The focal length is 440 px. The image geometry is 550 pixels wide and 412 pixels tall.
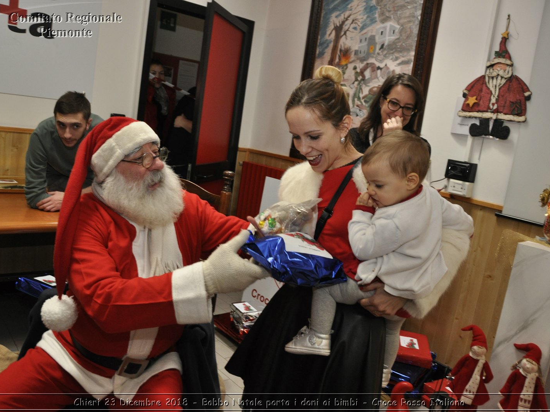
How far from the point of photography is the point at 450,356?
3.22 metres

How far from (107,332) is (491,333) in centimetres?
242

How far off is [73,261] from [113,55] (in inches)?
121

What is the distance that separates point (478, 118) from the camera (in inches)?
122

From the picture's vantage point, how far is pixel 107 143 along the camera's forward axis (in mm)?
1625

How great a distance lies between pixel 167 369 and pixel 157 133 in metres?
4.16

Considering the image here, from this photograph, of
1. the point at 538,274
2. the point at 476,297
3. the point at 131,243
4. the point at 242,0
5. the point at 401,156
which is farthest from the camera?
the point at 242,0

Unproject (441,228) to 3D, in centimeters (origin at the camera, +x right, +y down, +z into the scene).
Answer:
(54, 7, 145)

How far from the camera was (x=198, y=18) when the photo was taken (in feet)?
16.3

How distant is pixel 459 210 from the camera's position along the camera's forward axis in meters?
1.51

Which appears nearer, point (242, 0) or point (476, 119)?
point (476, 119)

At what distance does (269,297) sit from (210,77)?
220cm

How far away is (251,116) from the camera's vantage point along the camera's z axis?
5.27 meters

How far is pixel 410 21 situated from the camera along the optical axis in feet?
11.8

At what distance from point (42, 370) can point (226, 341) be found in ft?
5.68

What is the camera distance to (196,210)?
73.4 inches

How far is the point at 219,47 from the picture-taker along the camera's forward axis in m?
4.28

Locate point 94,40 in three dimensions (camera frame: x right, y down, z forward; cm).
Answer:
(-157, -145, 384)

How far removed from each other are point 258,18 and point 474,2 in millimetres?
2561

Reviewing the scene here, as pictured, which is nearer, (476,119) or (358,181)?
(358,181)

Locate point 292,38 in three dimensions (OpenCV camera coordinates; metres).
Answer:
(0.19, -1.83, 4.82)

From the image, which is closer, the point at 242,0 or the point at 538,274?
the point at 538,274

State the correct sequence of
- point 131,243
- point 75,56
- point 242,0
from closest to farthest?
1. point 131,243
2. point 75,56
3. point 242,0
